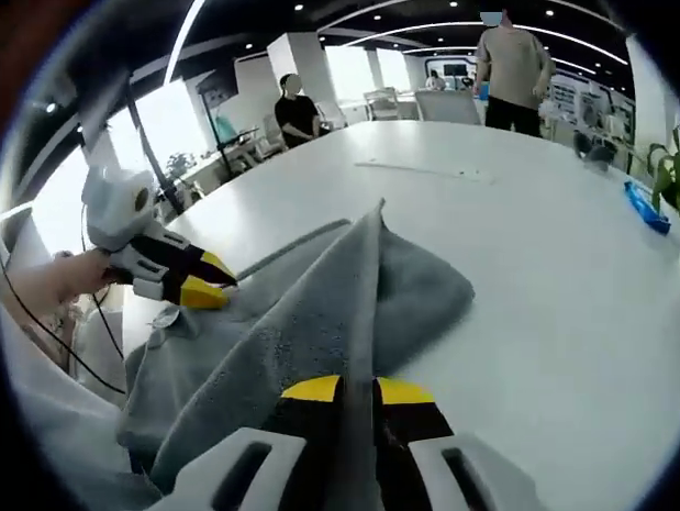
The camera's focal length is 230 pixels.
Which object lies further away from the lens, point (318, 169) or the white table at (543, 264)?
Answer: Point (318, 169).
Which object lies further away from the lens, point (359, 204) or the grey towel at (323, 308)?
Answer: Point (359, 204).
Which object lies further away from the lens, point (535, 268) or point (341, 69)?
Answer: Point (341, 69).
Which object lies further away from the lens, point (442, 335) or point (313, 211)?
Answer: Point (313, 211).
What's the camera depth reading for point (194, 146)?
Answer: 2.872 m.
Give me the direct distance from the white table at (543, 264) to point (535, 268).
Answer: 0.014 m.
